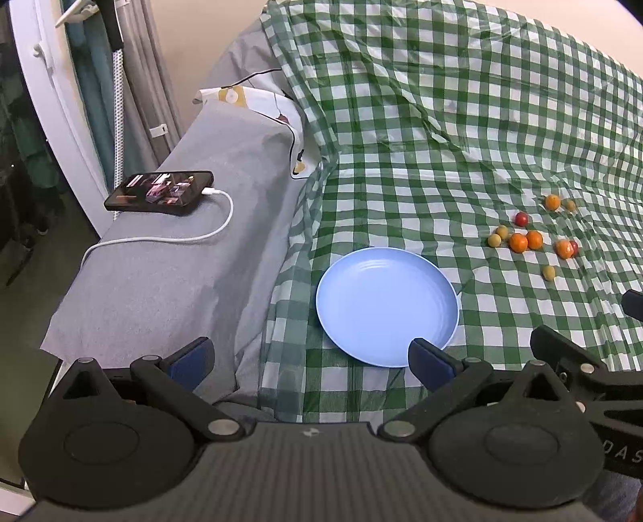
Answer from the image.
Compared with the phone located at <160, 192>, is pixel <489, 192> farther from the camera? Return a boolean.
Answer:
True
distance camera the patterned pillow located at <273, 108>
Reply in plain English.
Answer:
58.5 cm.
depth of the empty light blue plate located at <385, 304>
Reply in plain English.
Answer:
40.8 cm, roughly.
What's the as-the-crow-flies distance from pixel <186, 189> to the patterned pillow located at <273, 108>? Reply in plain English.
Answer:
Straight line: 36.3 cm.
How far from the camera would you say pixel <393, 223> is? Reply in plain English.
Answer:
50.8 cm or so.
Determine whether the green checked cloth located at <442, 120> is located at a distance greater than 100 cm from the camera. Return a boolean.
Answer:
False
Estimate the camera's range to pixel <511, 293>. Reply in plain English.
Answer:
The depth is 40.2 cm.
